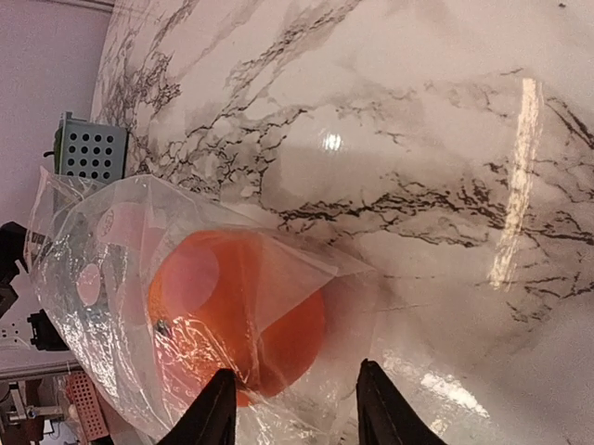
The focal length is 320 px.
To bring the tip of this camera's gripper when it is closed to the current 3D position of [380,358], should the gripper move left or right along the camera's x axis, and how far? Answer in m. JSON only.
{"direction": "right", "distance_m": 0.036}

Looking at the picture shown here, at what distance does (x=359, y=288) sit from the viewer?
0.413 feet

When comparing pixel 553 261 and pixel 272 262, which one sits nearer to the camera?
pixel 553 261

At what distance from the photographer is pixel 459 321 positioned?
96mm

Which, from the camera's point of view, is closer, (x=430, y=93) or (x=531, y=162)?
(x=531, y=162)

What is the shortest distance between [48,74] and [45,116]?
0.354ft

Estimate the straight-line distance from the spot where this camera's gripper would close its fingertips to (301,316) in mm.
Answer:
25

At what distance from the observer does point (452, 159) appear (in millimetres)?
98

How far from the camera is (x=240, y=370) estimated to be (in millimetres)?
92

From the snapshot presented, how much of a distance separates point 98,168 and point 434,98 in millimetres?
367

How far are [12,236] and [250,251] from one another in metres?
0.364

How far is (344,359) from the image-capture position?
0.131 metres

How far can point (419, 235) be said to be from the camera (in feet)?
0.353

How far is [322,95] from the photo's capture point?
0.137m

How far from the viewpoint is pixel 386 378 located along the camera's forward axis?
0.262 feet

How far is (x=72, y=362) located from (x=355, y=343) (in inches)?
38.93

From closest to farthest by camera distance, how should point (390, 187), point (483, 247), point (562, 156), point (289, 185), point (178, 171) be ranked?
point (562, 156) → point (483, 247) → point (390, 187) → point (289, 185) → point (178, 171)

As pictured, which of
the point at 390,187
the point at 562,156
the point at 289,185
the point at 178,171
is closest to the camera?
the point at 562,156

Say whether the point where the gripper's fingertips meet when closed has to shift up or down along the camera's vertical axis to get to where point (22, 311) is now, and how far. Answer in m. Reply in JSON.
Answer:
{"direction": "down", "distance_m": 0.175}

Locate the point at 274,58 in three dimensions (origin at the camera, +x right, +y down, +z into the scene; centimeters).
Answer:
(-0.8, -8.9, 16.0)

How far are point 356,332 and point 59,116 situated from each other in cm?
83.5

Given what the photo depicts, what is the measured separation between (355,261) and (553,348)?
0.274 feet

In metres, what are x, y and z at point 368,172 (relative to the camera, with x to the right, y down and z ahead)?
(0.031, -0.019, 0.122)

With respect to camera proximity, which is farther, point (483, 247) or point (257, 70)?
point (257, 70)

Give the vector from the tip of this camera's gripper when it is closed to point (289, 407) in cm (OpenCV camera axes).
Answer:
(-0.1, 5.2, 6.4)

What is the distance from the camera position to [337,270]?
0.415 ft

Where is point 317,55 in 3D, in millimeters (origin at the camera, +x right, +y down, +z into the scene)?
(14, -79, 138)
